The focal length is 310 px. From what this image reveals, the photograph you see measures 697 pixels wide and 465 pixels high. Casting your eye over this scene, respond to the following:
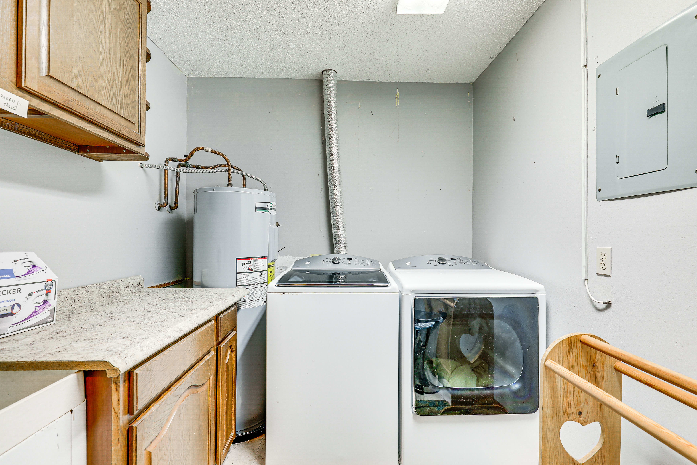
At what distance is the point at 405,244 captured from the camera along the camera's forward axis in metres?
2.29

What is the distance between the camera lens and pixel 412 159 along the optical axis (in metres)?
2.28

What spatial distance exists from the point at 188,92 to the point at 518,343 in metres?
2.60

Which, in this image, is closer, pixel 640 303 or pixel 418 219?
pixel 640 303

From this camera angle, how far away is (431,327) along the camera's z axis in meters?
1.47

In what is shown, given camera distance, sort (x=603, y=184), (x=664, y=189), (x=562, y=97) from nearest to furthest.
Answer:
1. (x=664, y=189)
2. (x=603, y=184)
3. (x=562, y=97)

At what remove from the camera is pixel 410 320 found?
143 centimetres

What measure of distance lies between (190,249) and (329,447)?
1.53 meters

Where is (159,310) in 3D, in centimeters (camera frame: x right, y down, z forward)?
(-71, 29, 115)

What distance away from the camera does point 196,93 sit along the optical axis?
2.20 meters

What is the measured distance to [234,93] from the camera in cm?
222

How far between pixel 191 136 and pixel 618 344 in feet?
8.52

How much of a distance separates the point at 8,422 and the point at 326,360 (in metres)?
1.05

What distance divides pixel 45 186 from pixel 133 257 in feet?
1.82

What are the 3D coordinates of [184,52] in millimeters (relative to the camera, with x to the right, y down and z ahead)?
(-1011, -1112, 1889)

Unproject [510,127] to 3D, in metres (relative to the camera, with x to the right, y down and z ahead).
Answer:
(0.96, -0.62, 1.81)

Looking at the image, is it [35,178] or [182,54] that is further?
[182,54]

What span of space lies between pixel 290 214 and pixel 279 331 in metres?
1.01

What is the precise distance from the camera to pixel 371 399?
4.70ft

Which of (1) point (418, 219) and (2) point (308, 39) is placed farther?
(1) point (418, 219)

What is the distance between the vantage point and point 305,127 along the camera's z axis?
2232 millimetres

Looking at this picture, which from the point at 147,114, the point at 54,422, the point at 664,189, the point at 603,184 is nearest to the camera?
the point at 54,422

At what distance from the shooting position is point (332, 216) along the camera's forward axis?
7.02 feet
